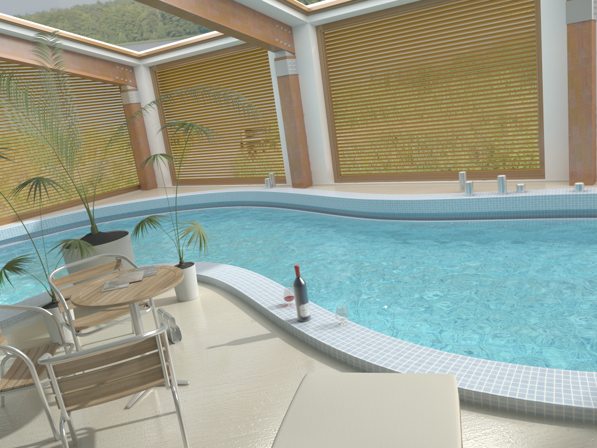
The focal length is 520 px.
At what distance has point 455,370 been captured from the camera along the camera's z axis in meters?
2.99

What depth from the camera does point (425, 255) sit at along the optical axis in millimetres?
6075

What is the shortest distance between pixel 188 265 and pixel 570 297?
3443 millimetres

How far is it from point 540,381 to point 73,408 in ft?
7.98

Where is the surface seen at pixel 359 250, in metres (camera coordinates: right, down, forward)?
(0.78, 0.34, 6.63)

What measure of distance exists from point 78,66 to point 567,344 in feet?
37.4

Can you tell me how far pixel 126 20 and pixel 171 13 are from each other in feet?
34.7

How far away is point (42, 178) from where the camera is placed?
160 inches

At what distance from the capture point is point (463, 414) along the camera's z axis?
271 cm

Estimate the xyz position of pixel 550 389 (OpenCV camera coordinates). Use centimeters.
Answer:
(131, 86, 269)

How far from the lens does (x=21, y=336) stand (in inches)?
182

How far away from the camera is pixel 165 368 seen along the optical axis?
2.62m

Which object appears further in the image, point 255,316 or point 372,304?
point 372,304

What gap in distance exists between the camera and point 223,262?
273 inches

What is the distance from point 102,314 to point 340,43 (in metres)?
7.55

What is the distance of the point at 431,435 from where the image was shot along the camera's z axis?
1921 millimetres

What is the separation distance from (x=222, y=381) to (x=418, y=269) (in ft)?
9.73

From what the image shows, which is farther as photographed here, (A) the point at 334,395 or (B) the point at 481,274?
(B) the point at 481,274

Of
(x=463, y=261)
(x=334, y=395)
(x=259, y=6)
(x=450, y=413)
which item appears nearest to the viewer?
(x=450, y=413)

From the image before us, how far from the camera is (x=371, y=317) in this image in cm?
464

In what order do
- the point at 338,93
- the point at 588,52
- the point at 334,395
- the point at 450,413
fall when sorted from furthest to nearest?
the point at 338,93 → the point at 588,52 → the point at 334,395 → the point at 450,413

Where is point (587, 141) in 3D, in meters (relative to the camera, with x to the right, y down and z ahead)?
(3.98, -1.13, 7.11)

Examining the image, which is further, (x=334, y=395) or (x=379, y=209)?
(x=379, y=209)
